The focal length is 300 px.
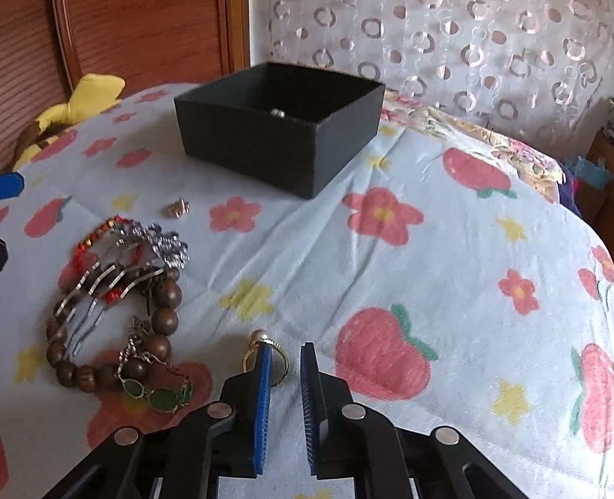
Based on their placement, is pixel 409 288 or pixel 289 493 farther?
pixel 409 288

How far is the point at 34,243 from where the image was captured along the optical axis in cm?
16.9

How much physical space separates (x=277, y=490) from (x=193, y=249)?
136 mm

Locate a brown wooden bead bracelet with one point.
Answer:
(150, 334)

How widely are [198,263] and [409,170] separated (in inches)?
7.26

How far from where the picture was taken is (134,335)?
12.5 cm

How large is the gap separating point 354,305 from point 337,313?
1.0cm

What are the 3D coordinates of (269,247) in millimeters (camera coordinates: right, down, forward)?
(-21, -1, 173)

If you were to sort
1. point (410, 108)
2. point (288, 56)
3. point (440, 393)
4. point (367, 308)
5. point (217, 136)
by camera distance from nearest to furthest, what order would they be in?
point (440, 393) < point (367, 308) < point (217, 136) < point (410, 108) < point (288, 56)

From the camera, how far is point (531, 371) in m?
0.125

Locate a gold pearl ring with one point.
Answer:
[260,336]

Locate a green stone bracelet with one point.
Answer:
(159,395)

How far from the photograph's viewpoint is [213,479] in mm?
52

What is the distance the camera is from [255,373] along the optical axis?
93mm

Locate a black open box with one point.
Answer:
(282,126)

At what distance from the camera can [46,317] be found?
0.129 meters

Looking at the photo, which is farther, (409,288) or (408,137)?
(408,137)

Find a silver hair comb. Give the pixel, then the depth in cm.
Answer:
(116, 271), 14.5 cm

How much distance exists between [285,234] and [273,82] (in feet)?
0.634

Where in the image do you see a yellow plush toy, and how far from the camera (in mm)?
(76,103), 487 mm

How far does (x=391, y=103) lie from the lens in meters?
1.112

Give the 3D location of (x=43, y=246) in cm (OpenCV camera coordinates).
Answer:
(-20.0, -0.8, 16.6)

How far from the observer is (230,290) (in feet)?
0.500
